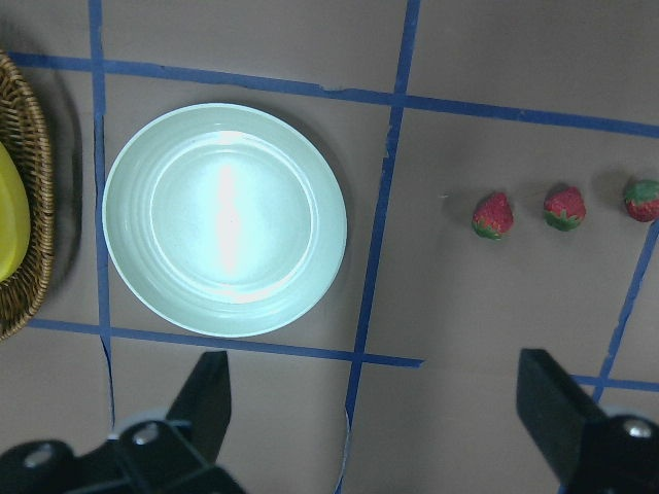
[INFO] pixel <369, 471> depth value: 50 centimetres
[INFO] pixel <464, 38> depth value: 37 centimetres
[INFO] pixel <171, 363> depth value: 46 centimetres
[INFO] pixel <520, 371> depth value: 14 centimetres
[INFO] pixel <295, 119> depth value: 39 centimetres
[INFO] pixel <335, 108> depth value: 38 centimetres
